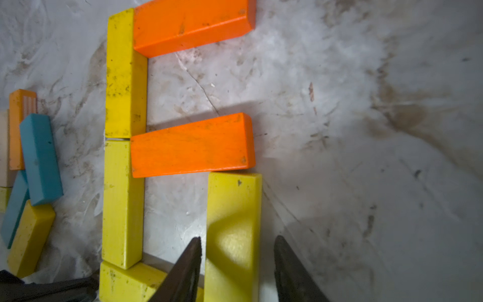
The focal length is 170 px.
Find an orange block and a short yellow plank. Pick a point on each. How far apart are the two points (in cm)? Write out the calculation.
Orange block: at (210, 145), depth ≈ 9.7 cm
Short yellow plank: at (123, 213), depth ≈ 12.5 cm
Offset across the image ≈ 8.3 cm
Depth offset = 12.5 − 9.7 = 2.8 cm
Straight-line distance = √(offset across the image² + depth offset²) = √(8.3² + 2.8²) = 8.8 cm
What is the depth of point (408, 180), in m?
0.076
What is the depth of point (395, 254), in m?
0.077
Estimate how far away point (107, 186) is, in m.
0.132
